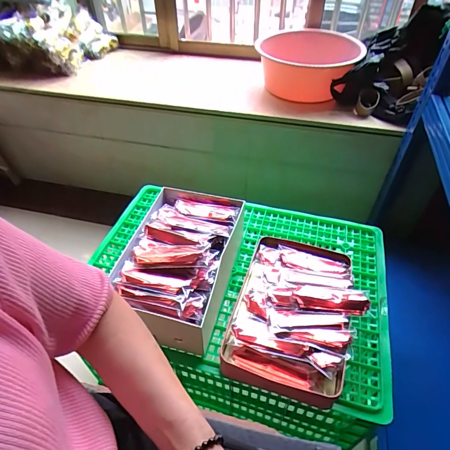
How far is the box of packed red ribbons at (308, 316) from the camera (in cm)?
63.1
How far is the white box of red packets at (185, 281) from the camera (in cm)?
68.8
